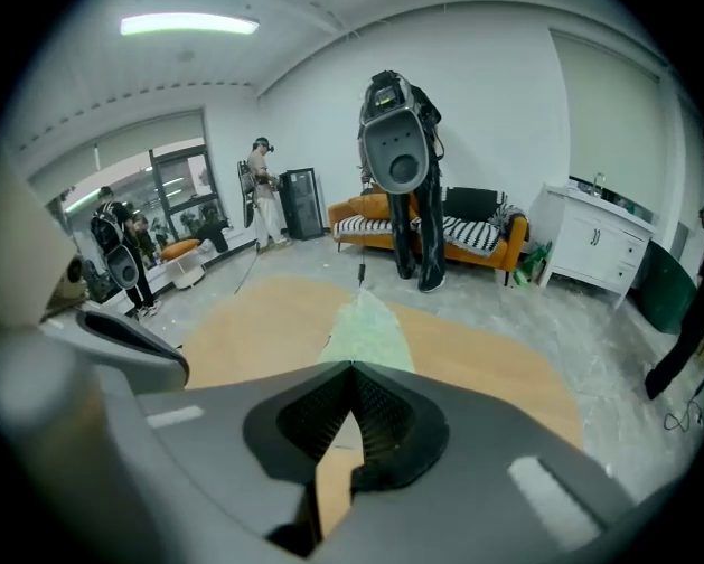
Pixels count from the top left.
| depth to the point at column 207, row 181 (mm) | 1994 |
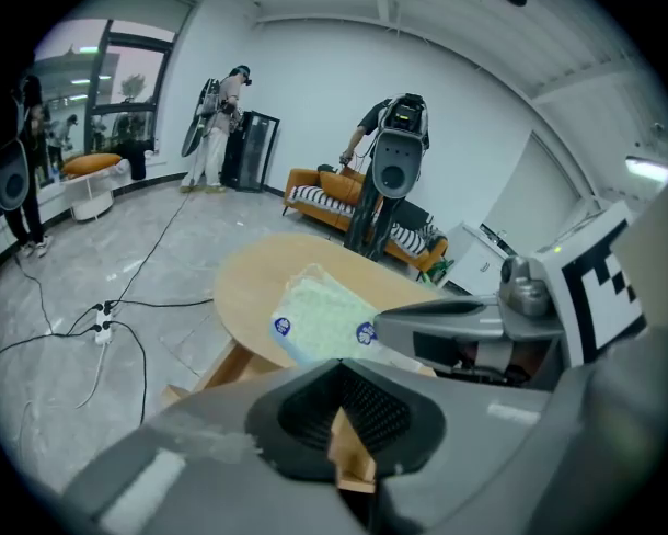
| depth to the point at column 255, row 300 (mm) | 319 |
